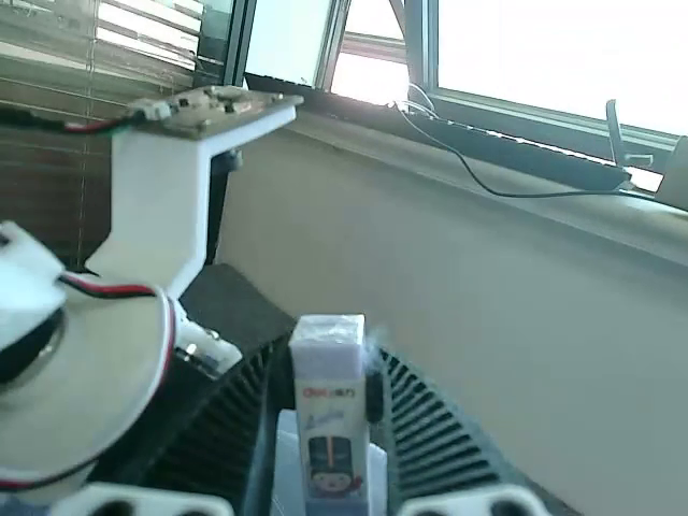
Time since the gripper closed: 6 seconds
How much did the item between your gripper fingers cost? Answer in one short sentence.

I can't tell its price from the photo.

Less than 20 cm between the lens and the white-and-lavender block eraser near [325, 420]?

yes

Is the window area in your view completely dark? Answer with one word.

No

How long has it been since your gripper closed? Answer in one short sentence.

It has been 6 seconds since my gripper closed.

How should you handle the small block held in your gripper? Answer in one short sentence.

Hold it with a gentle but steady grip so it doesn't get squashed or slip out.

